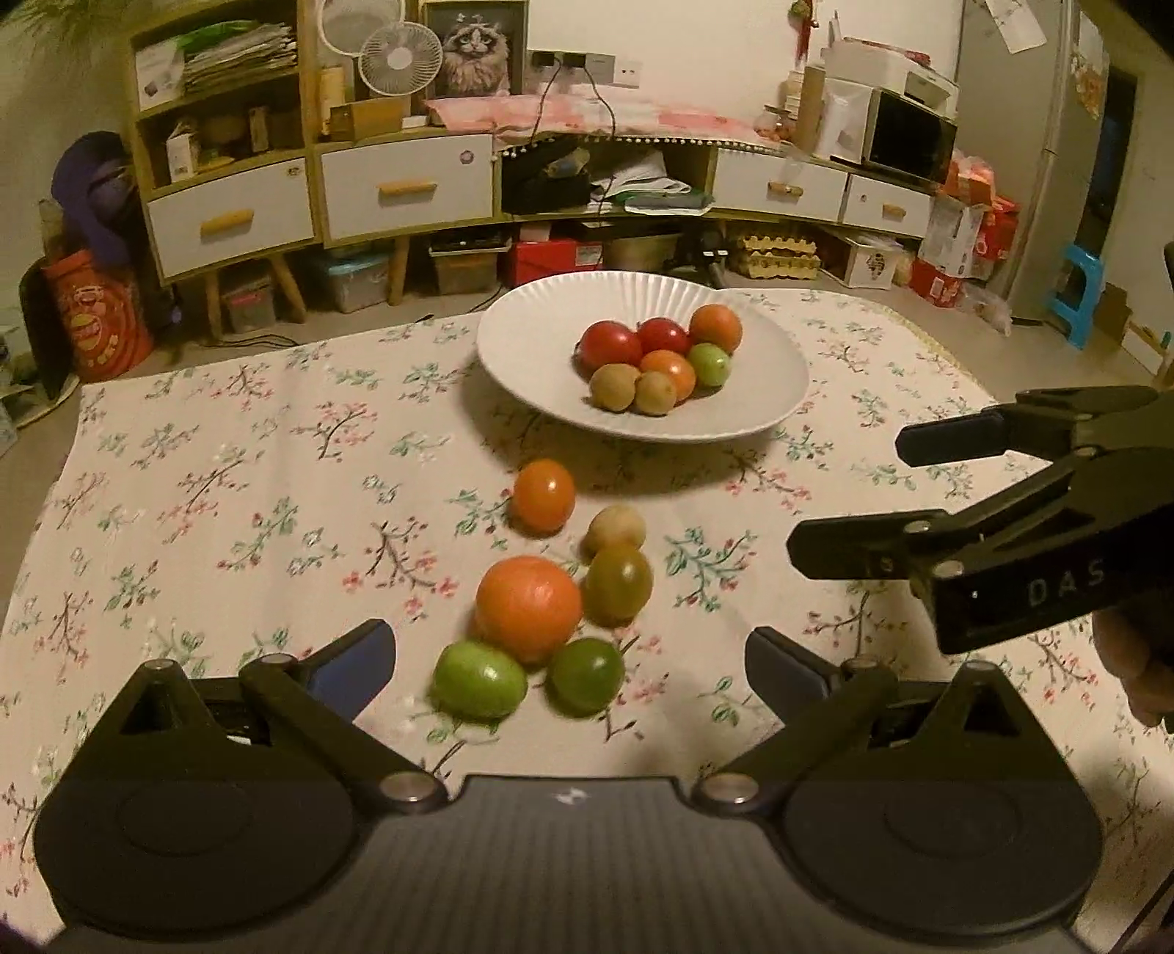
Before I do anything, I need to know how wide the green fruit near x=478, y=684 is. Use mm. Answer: Approximately 34 mm.
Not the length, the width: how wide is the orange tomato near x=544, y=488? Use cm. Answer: I'd put it at 2.9 cm.
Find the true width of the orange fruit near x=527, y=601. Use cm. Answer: Just about 3.9 cm.
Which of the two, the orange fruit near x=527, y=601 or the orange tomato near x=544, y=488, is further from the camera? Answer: The orange tomato is the more distant one.
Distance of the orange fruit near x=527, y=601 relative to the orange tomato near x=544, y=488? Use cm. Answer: About 7.1 cm, straight-line.
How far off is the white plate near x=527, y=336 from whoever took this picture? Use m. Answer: Depth: 0.343 m.
